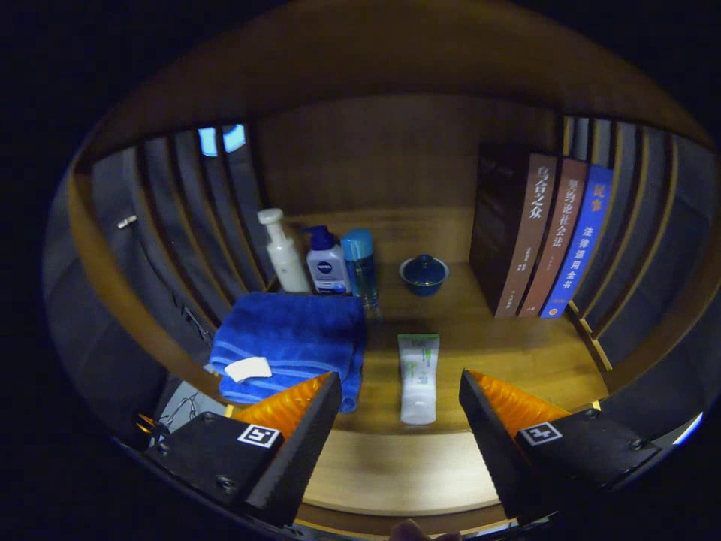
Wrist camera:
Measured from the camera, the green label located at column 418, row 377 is 9.0 in away.
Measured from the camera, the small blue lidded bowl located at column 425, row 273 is 14.3 in away.
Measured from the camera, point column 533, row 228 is 8.7 in away.
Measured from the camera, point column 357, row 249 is 11.9 in away.
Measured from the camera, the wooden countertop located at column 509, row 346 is 10.6 in away.
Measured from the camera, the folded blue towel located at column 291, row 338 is 10.4 in away.
